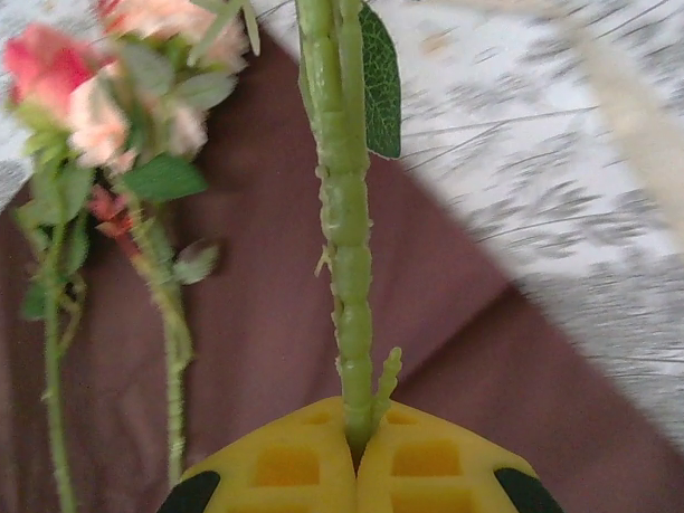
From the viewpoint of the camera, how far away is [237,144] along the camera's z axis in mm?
264

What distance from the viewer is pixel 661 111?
19.9 centimetres

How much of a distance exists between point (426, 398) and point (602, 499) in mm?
92

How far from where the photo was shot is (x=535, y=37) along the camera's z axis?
21.7cm

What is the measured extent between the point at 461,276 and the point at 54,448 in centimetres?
29.4

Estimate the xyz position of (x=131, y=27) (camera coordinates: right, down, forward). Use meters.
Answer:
(-0.109, -0.119, 0.225)

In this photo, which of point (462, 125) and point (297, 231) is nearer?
point (462, 125)

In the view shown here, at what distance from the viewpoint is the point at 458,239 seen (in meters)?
0.224

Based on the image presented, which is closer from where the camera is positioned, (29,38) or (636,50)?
(636,50)

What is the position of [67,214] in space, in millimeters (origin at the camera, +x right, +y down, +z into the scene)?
(-176, -27, 280)

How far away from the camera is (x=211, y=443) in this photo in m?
0.263

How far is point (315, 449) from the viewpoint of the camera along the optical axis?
70 millimetres

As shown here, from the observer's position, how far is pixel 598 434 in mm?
202

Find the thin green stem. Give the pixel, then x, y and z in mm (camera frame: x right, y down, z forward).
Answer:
[342, 210], at (0, -7, 65)

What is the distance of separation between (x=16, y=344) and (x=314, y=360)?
0.746 feet

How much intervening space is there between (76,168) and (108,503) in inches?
8.59

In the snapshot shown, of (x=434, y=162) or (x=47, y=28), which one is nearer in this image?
(x=434, y=162)

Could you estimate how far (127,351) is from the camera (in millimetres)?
283
